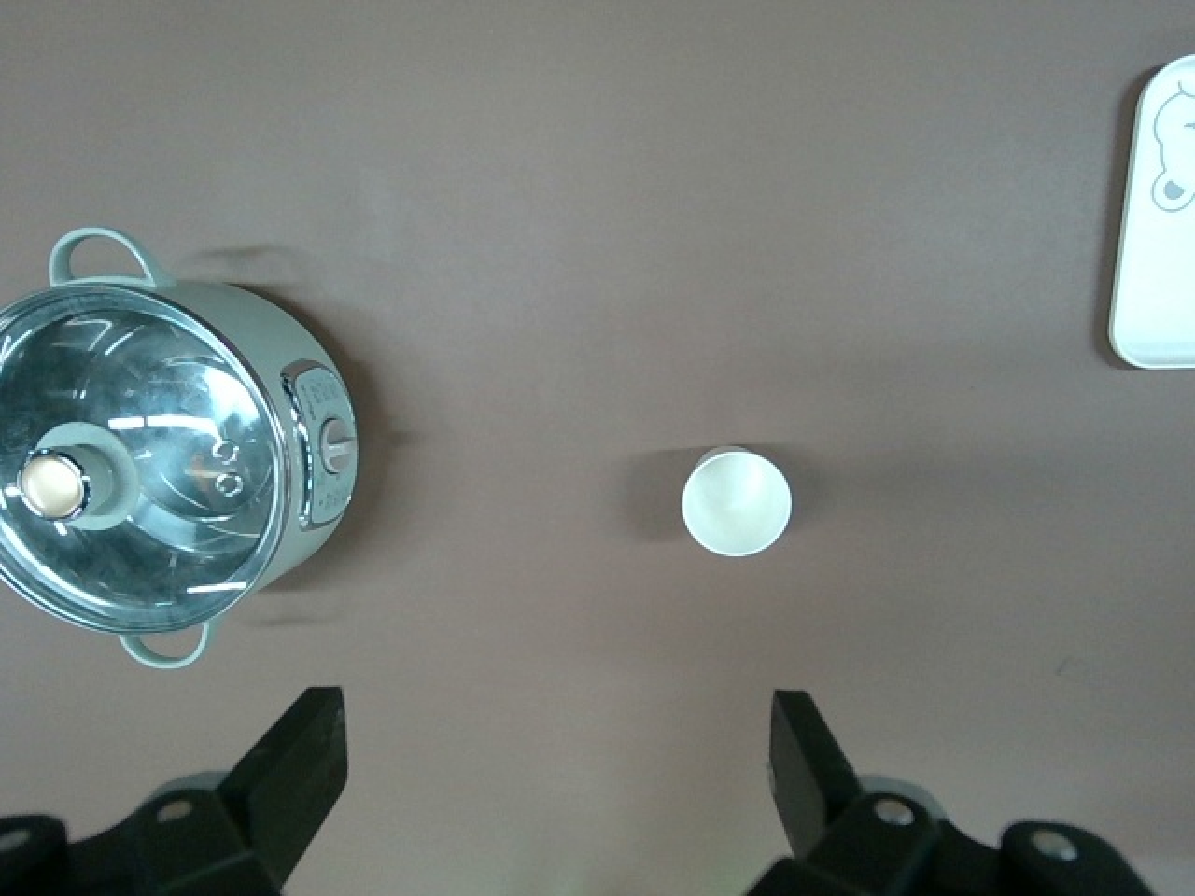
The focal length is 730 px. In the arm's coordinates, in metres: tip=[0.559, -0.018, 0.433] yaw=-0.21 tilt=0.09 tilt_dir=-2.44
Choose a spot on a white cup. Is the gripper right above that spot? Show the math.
White cup: at (736, 503)
Where the gripper would land: (621, 445)
Gap right in the image ≈ 0.084 m
Gap up in the image ≈ -0.031 m
Image right, in the arm's axes = (cos(yaw), sin(yaw)) = (cos(-0.21), sin(-0.21)) = (0.978, -0.208)
Image up, in the arm's axes = (-sin(yaw), cos(yaw)) = (0.208, 0.978)
Move = gap right × image right + gap up × image up = 0.084 × (0.978, -0.208) + (-0.031) × (0.208, 0.978) = (0.076, -0.048) m
New position = tip + move = (0.559, -0.018) + (0.076, -0.048) = (0.635, -0.066) m
Distance to move = √(0.076² + (-0.048)²) = 0.090 m
Lined up (within 0.02 m)? 0.090 ≥ 0.02, so no
